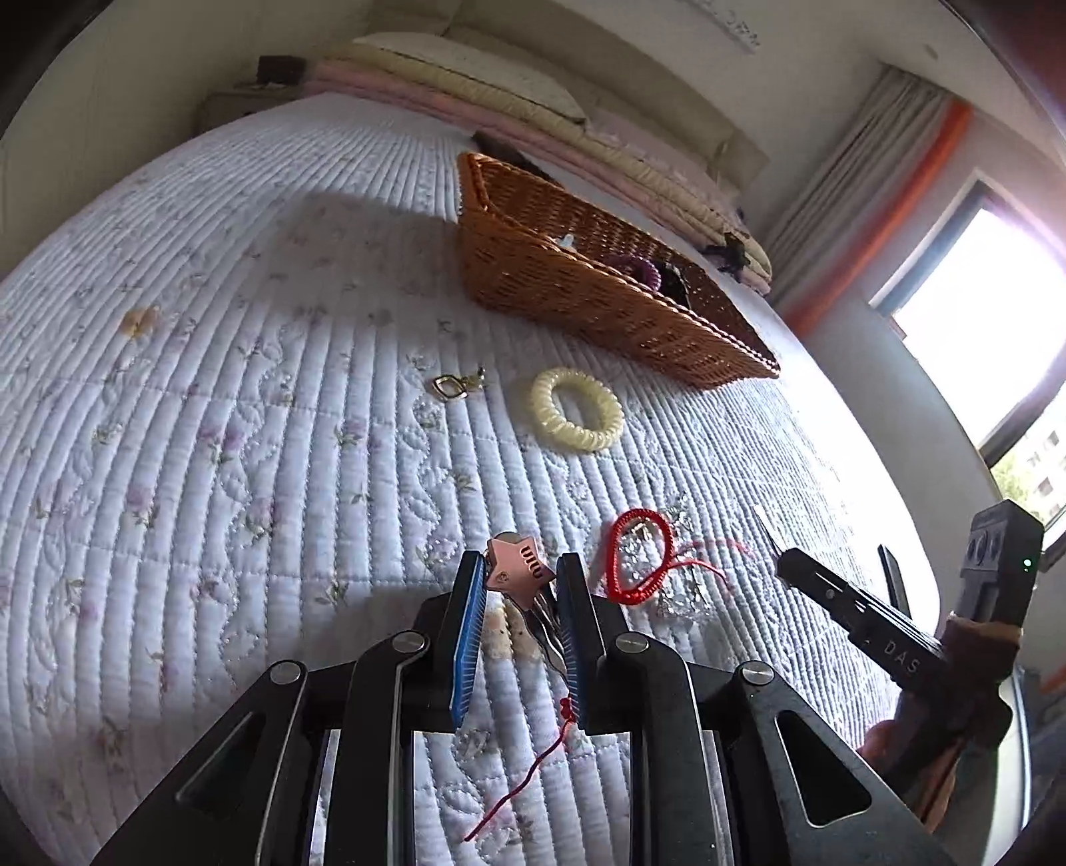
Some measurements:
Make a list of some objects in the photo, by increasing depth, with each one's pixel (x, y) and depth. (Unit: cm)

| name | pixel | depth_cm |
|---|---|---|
| red string bracelet | [639, 594] | 15.6 |
| brown wicker basket | [531, 248] | 18.6 |
| cream spiral hair tie | [545, 412] | 19.8 |
| purple spiral hair tie | [640, 269] | 29.5 |

